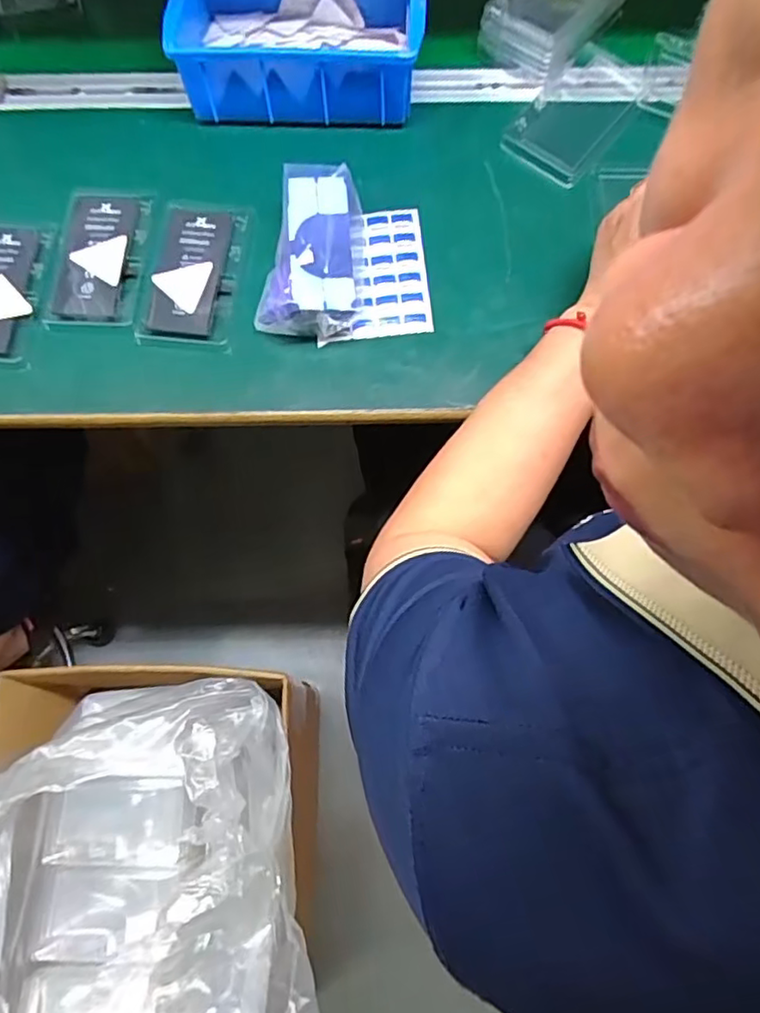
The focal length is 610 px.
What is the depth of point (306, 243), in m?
0.449
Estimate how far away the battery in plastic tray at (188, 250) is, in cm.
48.3
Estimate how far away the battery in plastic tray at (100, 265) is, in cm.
48.8
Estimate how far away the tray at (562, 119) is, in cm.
51.9
